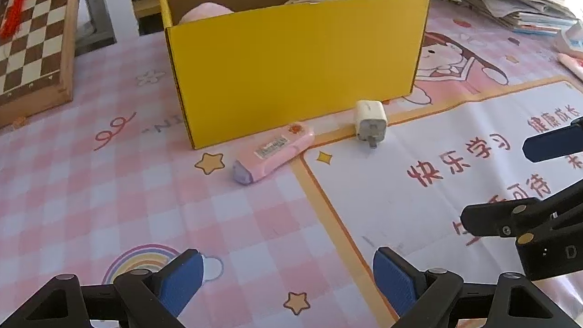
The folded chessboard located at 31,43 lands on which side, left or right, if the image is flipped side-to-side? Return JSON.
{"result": "right"}
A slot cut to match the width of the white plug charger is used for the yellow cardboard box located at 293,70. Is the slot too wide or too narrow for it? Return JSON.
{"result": "too narrow"}
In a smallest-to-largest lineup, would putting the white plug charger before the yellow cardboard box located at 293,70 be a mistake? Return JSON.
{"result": "no"}
